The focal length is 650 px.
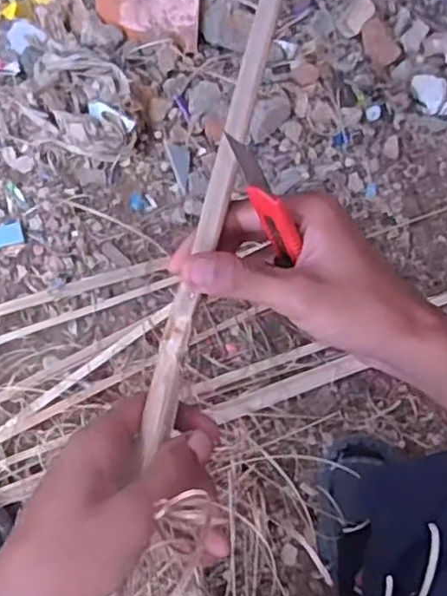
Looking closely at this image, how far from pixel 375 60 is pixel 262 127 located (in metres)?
0.28

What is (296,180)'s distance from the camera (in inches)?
46.20

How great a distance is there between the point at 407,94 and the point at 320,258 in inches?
39.16

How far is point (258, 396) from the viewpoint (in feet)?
3.18

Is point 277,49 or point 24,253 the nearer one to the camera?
point 24,253

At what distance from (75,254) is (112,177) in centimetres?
16.0

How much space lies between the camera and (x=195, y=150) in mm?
1172

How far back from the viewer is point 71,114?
1.09 metres

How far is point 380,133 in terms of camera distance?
4.068 feet

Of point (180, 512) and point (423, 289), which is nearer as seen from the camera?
point (180, 512)

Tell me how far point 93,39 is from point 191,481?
1.03 meters

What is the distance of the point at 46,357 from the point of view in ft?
3.29

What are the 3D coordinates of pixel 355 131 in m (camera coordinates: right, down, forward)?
(0.241, -0.305, 1.215)

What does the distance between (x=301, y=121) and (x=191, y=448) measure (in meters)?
0.98

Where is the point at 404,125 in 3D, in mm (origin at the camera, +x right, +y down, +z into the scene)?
(336, -323, 1246)

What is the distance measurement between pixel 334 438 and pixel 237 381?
164 millimetres

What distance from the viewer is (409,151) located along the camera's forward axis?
1229 mm

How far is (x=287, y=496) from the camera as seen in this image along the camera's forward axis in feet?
3.03

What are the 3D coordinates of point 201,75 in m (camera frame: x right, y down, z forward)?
(-0.042, -0.412, 1.209)

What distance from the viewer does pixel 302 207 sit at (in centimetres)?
36.4

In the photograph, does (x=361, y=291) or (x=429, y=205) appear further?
(x=429, y=205)

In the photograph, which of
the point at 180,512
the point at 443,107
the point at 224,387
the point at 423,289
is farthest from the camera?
the point at 443,107

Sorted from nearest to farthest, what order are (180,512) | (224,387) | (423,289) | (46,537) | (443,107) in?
1. (46,537)
2. (180,512)
3. (224,387)
4. (423,289)
5. (443,107)
